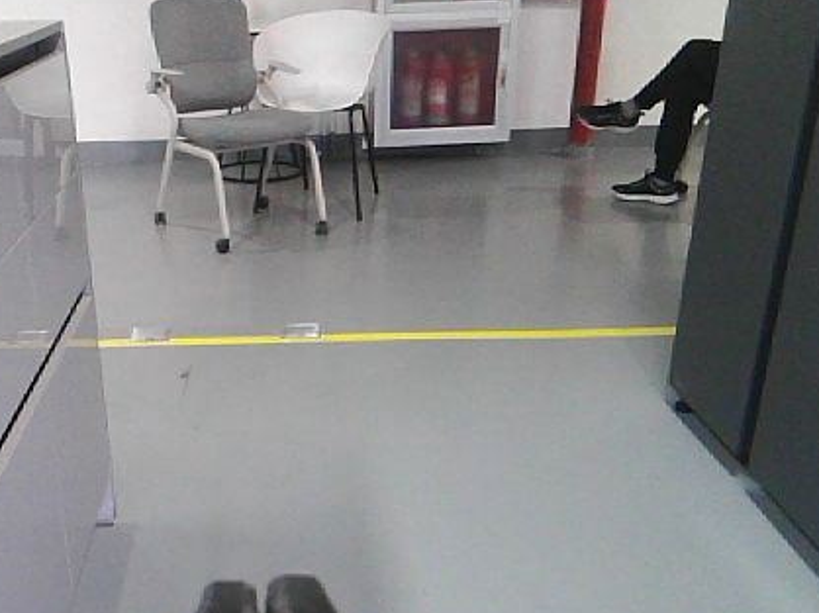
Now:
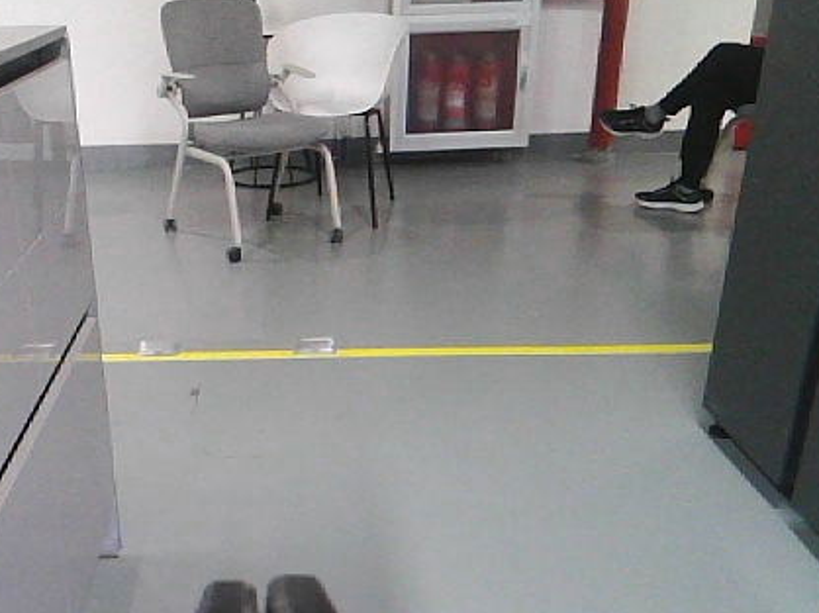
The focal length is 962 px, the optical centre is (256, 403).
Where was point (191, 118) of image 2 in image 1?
[180, 113]
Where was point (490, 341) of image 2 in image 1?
[469, 326]
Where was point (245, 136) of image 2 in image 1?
[233, 130]
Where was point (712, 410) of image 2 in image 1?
[677, 387]
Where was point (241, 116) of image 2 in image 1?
[229, 111]
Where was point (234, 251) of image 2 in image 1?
[222, 242]
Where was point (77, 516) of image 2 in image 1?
[76, 478]
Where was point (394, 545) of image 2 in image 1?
[374, 512]
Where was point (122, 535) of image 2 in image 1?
[117, 505]
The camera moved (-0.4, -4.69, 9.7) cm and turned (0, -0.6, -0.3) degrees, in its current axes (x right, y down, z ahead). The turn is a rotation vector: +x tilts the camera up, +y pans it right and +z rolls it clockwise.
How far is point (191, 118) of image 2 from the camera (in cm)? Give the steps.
In image 1: (180, 113)
Lens distortion: small
With the camera's turn undone = (180, 113) rotated by (0, 0.6, 0.3) degrees = (192, 113)
Parallax in y = 113 − 118 = -5 px, too small to triangulate
Estimated depth ≈ 352.4 cm
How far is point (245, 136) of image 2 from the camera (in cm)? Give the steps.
In image 1: (233, 130)
Lens distortion: small
With the camera's turn undone = (233, 130) rotated by (0, 0.6, 0.3) degrees = (245, 130)
Parallax in y = 130 − 136 = -6 px, too small to triangulate
Estimated depth ≈ 339.9 cm
